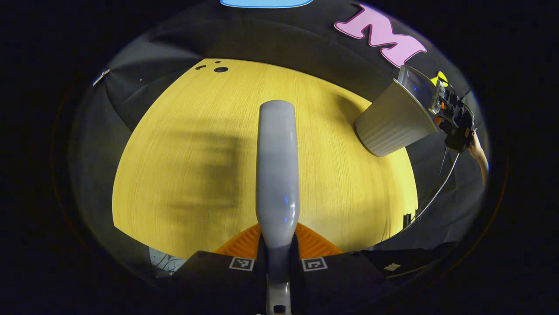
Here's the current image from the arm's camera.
Q: From where this photo was taken, how far away is point 227,152?
A: 10.1 inches
Q: From where this photo was taken, how far away is point 250,192?
A: 9.4 inches
Q: From where this photo was taken, how far away is point 183,127?
A: 9.9 inches
Q: From where this photo was taken, how far away is point 307,117?
A: 14.2 inches
Q: From where this photo was taken, how far away is point 198,189?
A: 8.4 inches
